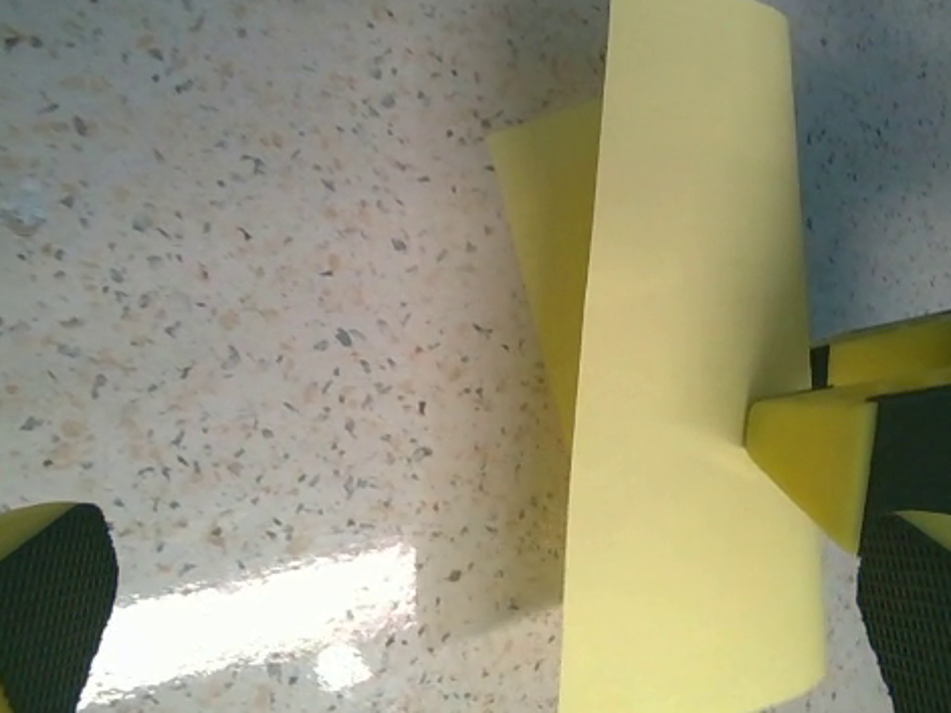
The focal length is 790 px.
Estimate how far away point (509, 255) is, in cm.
21.5
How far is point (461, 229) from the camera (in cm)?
20.6
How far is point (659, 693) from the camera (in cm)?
20.4
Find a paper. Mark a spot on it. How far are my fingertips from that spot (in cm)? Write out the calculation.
Where the fingertips would meet: pixel (485, 544), depth ≈ 9.3 cm
Paper: pixel (691, 560), depth ≈ 20.5 cm
Ahead = object depth - fingertip depth = 20.5 - 9.3 = 11.2 cm
Right of the fingertips ≈ 5.6 cm
Down from the fingertips ≈ 4.6 cm
Distance = √(ahead² + right² + down²) = √(11.2² + 5.6² + 4.6²) = 13.3 cm
